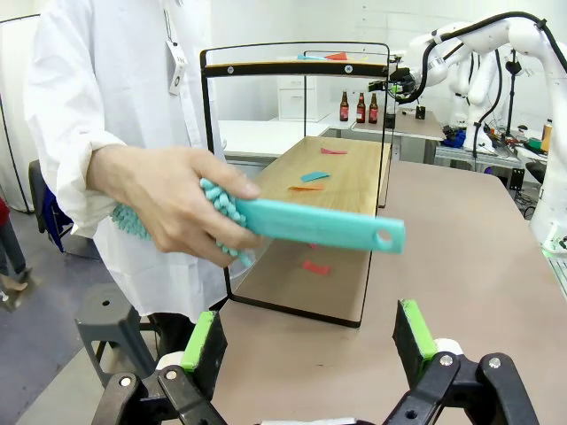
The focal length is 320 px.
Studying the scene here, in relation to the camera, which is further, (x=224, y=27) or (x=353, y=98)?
(x=353, y=98)

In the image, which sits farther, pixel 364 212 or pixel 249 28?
pixel 249 28

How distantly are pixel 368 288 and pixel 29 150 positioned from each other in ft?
10.25

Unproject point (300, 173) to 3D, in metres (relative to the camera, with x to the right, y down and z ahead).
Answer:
(0.020, -0.074, 0.523)

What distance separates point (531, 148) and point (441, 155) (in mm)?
710

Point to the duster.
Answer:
(319, 226)

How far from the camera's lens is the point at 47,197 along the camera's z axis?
4.968ft

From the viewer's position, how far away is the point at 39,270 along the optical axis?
5.835 ft

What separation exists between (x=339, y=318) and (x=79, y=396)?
1360 mm

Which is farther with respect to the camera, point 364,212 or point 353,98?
point 353,98

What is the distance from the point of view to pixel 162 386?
8.8 centimetres

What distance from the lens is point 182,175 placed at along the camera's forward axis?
25.3 centimetres

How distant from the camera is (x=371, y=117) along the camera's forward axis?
7.016ft

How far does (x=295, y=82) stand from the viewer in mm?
1935

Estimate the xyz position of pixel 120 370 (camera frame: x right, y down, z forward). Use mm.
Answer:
(-747, 676, 1179)

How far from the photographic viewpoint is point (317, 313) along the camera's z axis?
451 mm

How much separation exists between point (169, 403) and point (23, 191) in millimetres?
3574

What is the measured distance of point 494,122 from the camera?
2.22 m
